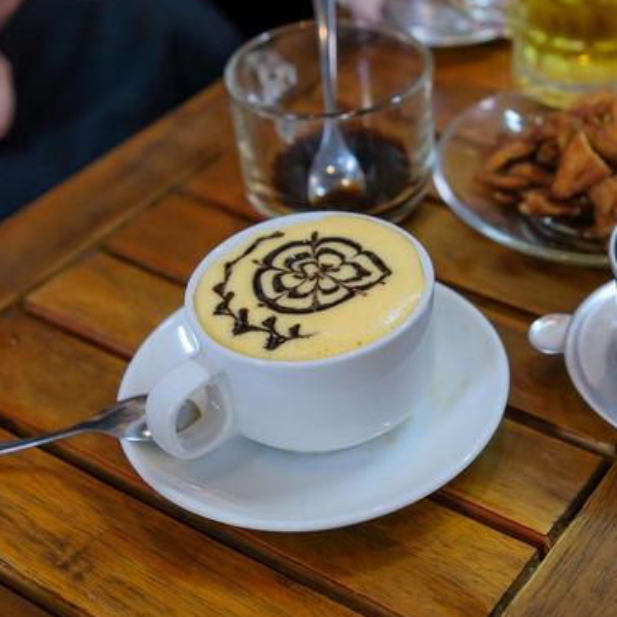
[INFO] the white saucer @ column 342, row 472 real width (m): 0.13
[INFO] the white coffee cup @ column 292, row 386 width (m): 0.10
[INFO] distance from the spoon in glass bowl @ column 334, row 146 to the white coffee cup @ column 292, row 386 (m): 0.18
